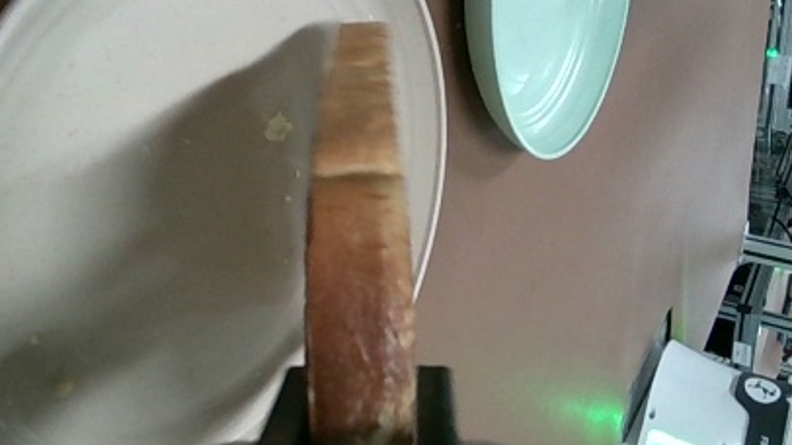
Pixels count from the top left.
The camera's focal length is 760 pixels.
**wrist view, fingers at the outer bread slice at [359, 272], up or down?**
Move up in the image.

